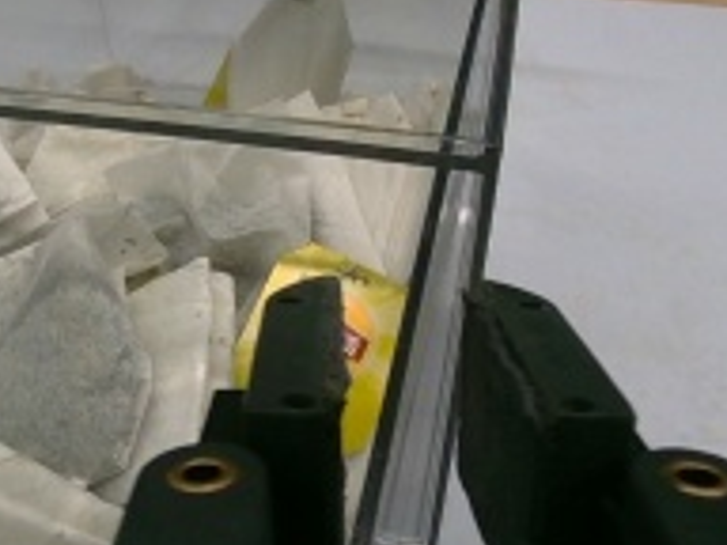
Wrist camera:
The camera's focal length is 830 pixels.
**What's the z-distance of the tea bags at pixel (47, 338) from the camera?**
116 millimetres.

**What is the true 3D distance from the tea bags at pixel (47, 338) to the spot at (588, 58)?**
305 millimetres.

**In terms of distance from the camera, does the box at pixel (28, 104) exceed the spot at (709, 213)? Return a boolean.**
False

**What's the straight distance from the spot at (645, 39) over to the box at pixel (28, 104)?**
322 millimetres.

**From this vantage point, how far off is the spot at (585, 232)?**
276 millimetres.

**How far from the spot at (709, 213) is the spot at (316, 440)?**
248 millimetres.

**which one closer to camera, the spot at (316, 440) or the spot at (588, 58)?**
The spot at (316, 440).

**What's the z-distance of the spot at (725, 119) from the camera?**
331 millimetres.

